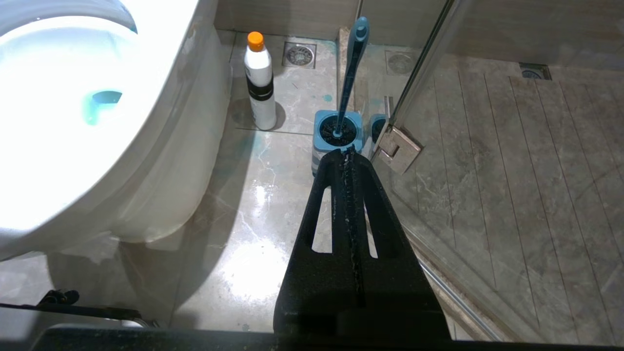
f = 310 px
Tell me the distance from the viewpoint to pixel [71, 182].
32.9 cm

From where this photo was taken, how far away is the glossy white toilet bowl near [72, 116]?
56.9 cm

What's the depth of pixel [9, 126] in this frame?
49.6 cm

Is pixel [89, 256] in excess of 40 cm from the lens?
yes

